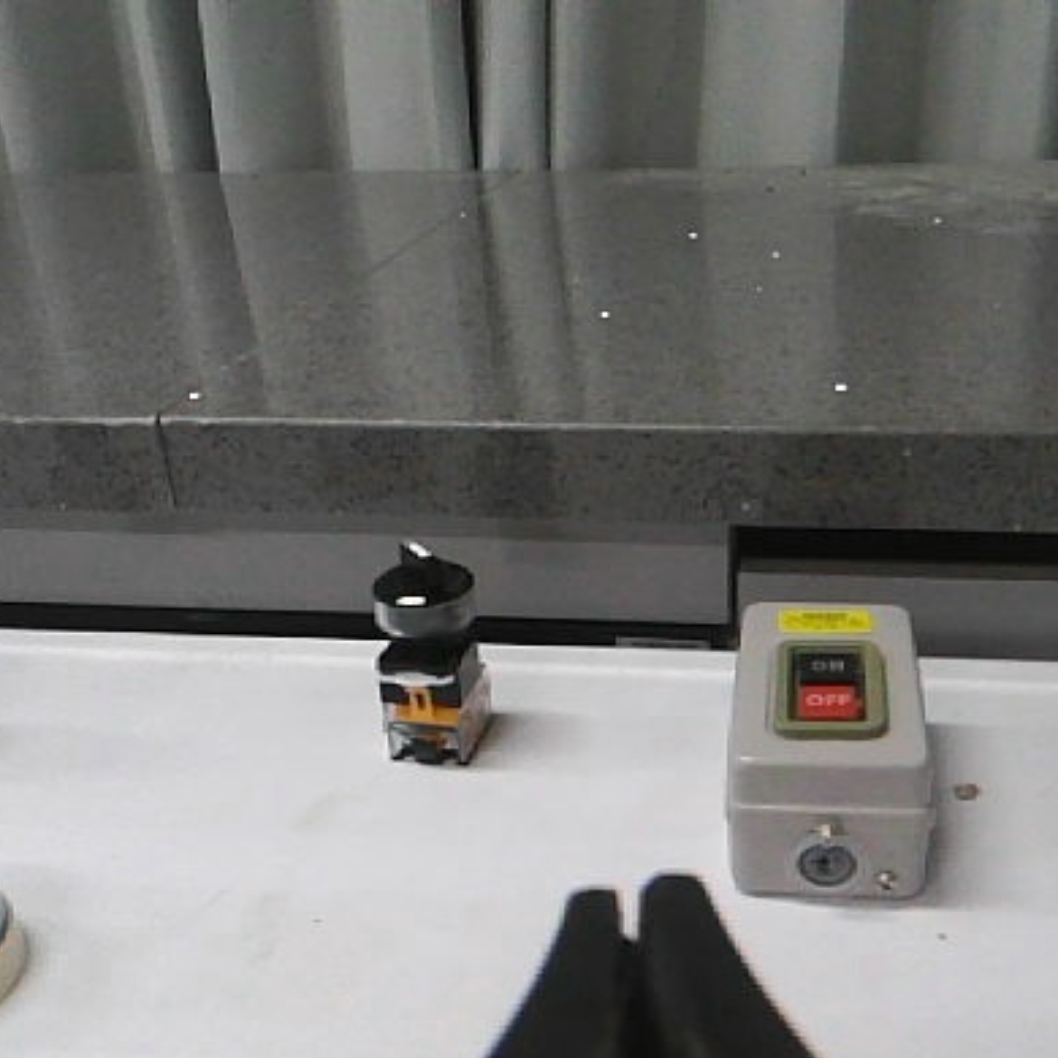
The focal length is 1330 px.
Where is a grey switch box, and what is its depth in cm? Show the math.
Position in the image: (828, 725)
Edges: (731, 748), (929, 753)
Size in the image = sqrt((929 - 731)^2 + (753 - 748)^2) = 198 px
Real size: about 5.6 cm
Depth = focal length * real size / size in the image = 1330 * 5.6 / 198 = 37.6 cm
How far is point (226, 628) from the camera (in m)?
0.575
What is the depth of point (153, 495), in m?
0.533
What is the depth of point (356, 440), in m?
0.511
